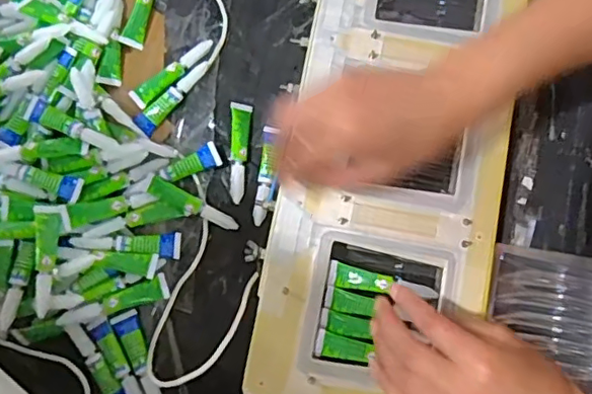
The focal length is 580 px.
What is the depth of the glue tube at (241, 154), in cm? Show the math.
Endpoints: (241, 103), (239, 203)
True span ≈ 8.4 cm
Span in the image = √((241 − 239)² + (203 − 103)²) = 100 px
Depth = focal length × true span / span in the image = 580 × 8.4 / 100 = 48.7 cm
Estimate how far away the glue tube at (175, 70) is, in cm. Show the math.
Endpoints: (133, 103), (213, 41)
True span ≈ 8.6 cm
Span in the image = √((213 − 133)² + (103 − 41)²) = 101 px
Depth = focal length × true span / span in the image = 580 × 8.6 / 101 = 49.4 cm
